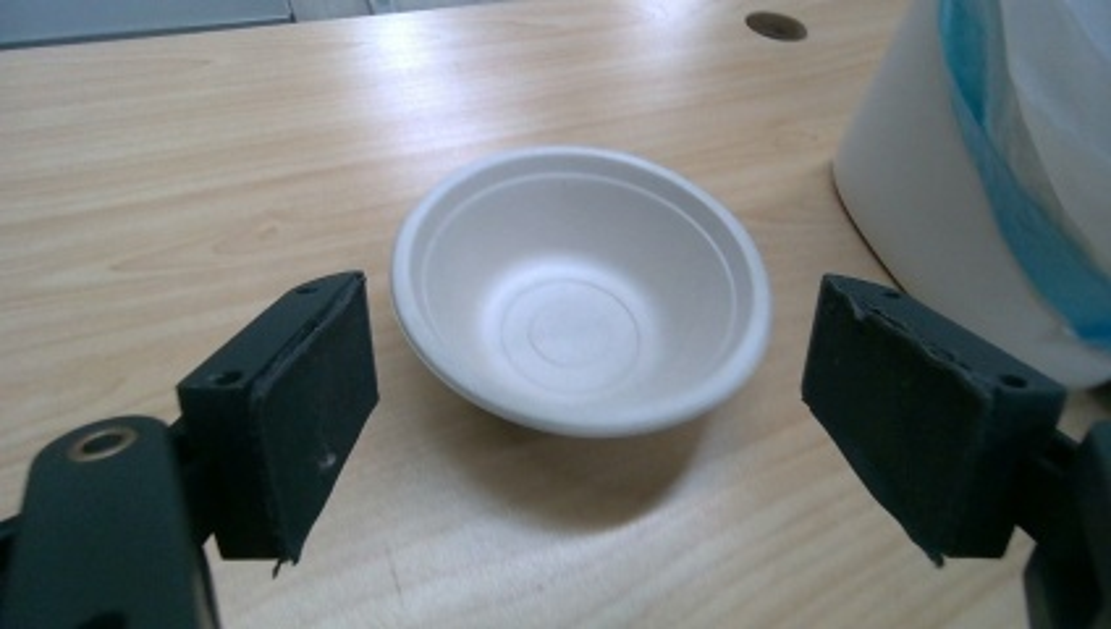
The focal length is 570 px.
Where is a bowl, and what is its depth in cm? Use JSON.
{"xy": [580, 289], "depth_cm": 25.0}
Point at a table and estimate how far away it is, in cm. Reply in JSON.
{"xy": [197, 169], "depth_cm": 28.1}
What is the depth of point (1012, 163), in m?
0.200
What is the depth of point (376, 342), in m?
0.227
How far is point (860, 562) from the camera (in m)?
0.189
